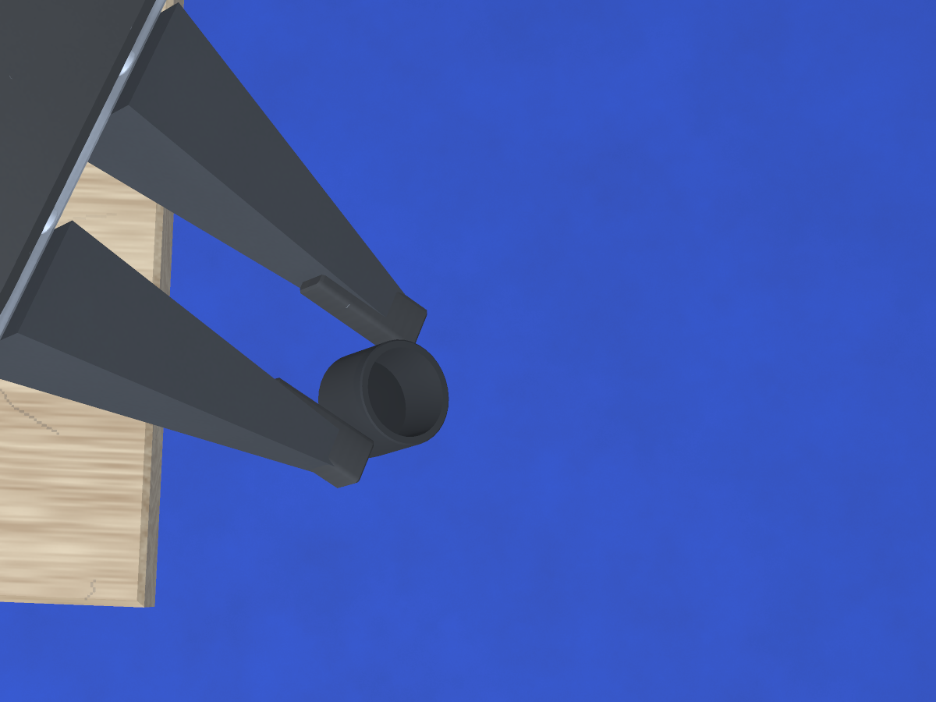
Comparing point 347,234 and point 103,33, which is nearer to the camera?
point 103,33

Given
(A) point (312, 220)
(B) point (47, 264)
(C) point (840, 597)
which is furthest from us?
(C) point (840, 597)

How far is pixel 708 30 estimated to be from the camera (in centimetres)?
177.1

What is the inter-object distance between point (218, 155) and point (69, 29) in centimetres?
4.1

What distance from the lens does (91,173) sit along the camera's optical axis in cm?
82.1

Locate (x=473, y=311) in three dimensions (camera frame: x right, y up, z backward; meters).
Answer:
(0.004, 0.025, -1.758)

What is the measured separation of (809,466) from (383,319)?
4.107 ft

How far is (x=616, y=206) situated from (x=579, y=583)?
24.1cm

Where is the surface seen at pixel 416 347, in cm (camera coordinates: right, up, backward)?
(-1.0, 0.1, -51.9)

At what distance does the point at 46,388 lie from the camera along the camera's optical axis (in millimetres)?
489

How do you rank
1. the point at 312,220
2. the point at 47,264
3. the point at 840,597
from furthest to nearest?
the point at 840,597
the point at 312,220
the point at 47,264

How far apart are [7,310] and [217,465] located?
4.220 ft

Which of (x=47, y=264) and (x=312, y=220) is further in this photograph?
(x=312, y=220)

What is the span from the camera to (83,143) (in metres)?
0.470

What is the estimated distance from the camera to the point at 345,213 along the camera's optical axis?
5.786 feet

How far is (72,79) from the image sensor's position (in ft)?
1.537

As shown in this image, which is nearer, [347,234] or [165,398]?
[165,398]

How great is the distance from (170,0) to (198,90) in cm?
33.8

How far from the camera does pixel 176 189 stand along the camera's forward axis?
0.505 metres

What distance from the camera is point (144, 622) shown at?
1743 mm

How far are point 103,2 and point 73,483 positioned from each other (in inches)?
14.05

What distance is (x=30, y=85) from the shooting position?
463mm

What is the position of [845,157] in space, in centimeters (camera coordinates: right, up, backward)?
(24.1, 12.4, -176.4)
